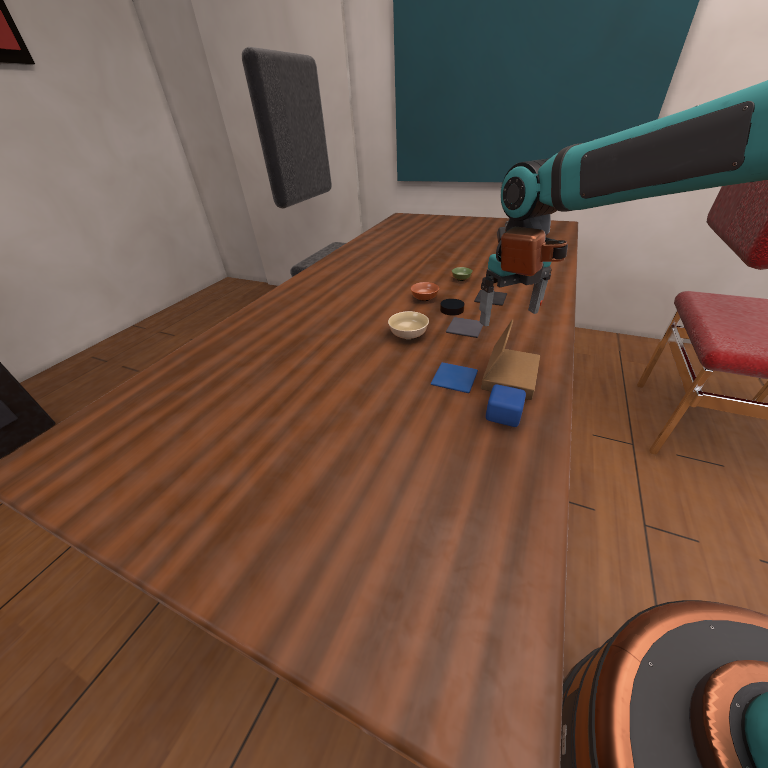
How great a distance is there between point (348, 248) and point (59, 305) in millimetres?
2095

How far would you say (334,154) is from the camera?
226.8 cm

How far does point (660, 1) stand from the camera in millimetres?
1392

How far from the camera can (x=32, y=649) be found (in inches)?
40.83

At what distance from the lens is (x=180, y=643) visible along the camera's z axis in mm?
1030

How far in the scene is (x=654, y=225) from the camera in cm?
184.3

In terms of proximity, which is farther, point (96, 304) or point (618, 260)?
point (96, 304)

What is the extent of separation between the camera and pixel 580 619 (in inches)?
40.36

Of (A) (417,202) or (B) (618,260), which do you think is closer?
(B) (618,260)

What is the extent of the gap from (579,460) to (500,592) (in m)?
1.263

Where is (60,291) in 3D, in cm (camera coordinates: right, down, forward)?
(-209.4, -59.9, 222.9)

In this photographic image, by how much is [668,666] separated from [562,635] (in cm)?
41.5

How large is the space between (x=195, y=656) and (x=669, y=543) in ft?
5.117

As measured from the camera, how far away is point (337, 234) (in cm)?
260.2

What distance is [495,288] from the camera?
1.098 metres

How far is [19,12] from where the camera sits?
5.969ft

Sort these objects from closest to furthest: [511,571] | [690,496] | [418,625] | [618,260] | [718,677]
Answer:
[418,625] < [511,571] < [718,677] < [690,496] < [618,260]

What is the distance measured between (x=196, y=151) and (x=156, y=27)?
0.683 m

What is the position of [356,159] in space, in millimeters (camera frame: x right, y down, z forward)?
(-180, -1470, 2255)

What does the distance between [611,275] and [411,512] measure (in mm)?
2204

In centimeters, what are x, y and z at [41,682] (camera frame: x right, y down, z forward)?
(-96.8, 84.4, 97.4)

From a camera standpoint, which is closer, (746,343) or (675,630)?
(675,630)

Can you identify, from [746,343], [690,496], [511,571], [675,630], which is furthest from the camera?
[690,496]
